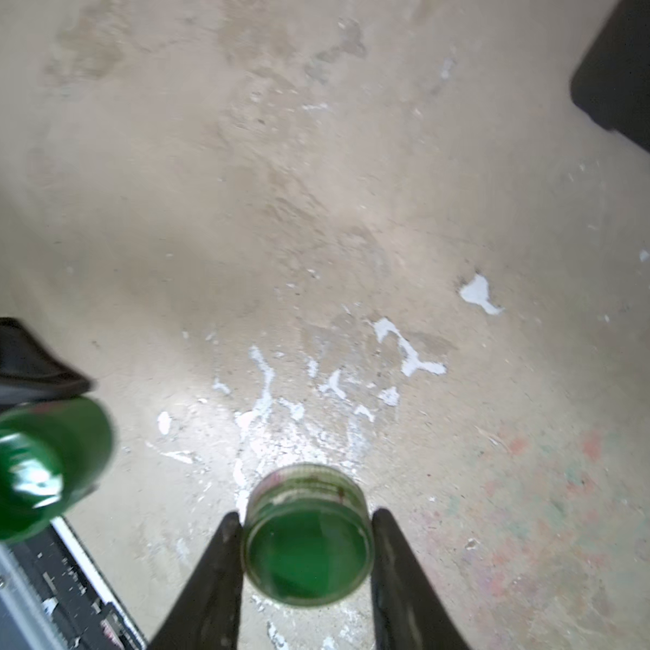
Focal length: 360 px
2 centimetres: is the lid at pixel (x=307, y=548) wider than that?
Yes

Estimate depth: the jar at pixel (x=26, y=467).
10 centimetres

